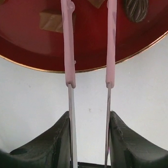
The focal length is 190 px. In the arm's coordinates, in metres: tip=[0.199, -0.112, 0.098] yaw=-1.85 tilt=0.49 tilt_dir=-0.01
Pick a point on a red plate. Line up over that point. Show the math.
Red plate: pixel (23, 41)
Spot straight below the gripper: (102, 76)
Error right in the image ≈ -0.093 m
Error up in the image ≈ 0.042 m
Image right, in the arm's axes = (cos(yaw), sin(yaw)) = (cos(-1.85), sin(-1.85)) = (-0.276, -0.961)
Image up, in the arm's axes = (-sin(yaw), cos(yaw)) = (0.961, -0.276)
Move = error right * image right + error up * image up = -0.093 * (-0.276, -0.961) + 0.042 * (0.961, -0.276) = (0.066, 0.078) m
Target = tip + move = (0.199, -0.112) + (0.066, 0.078) = (0.265, -0.034) m
Distance to move = sqrt(0.066^2 + 0.078^2) = 0.102 m
Lined up already (within 0.02 m)? 0.102 >= 0.02, so no
